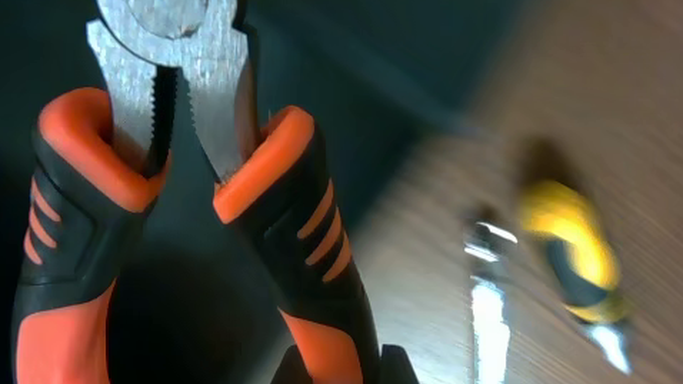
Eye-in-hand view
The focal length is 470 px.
(1) Compute the depth difference, point (366, 44) minus point (113, 140). Measure in cm.
Solution: That's about 12.5 cm.
(2) What distance separates point (366, 44) from point (17, 76) in cm?
Solution: It's about 15.2 cm.
(3) Find the real distance, not the image one, between point (629, 99) and point (412, 226). Measure in cm.
Solution: They're about 11.4 cm apart.
(4) What is the depth value of point (633, 173) in cm?
Solution: Its depth is about 21.8 cm.
